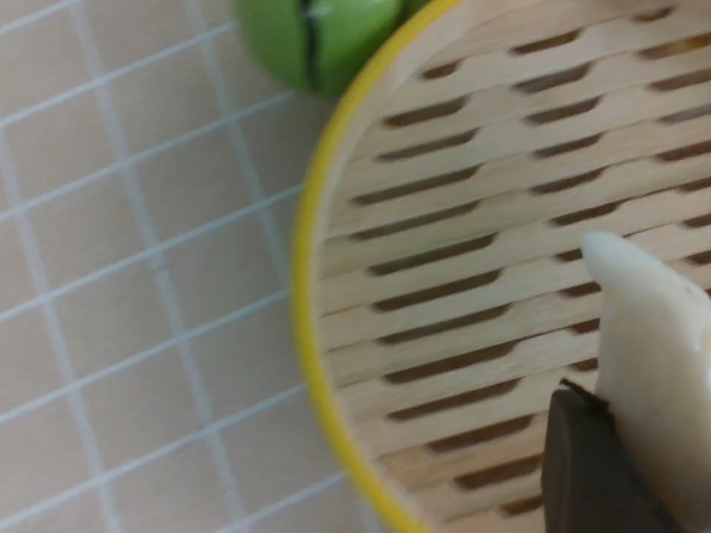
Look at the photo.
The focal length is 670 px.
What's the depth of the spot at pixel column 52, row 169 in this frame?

0.306 metres

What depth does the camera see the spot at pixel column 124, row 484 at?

0.286 metres

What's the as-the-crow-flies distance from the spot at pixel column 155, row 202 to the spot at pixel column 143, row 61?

0.065 metres

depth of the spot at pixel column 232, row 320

0.292 metres

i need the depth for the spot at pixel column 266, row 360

0.289 metres

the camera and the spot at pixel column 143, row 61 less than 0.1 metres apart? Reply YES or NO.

NO

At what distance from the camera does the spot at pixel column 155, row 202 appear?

0.301 metres

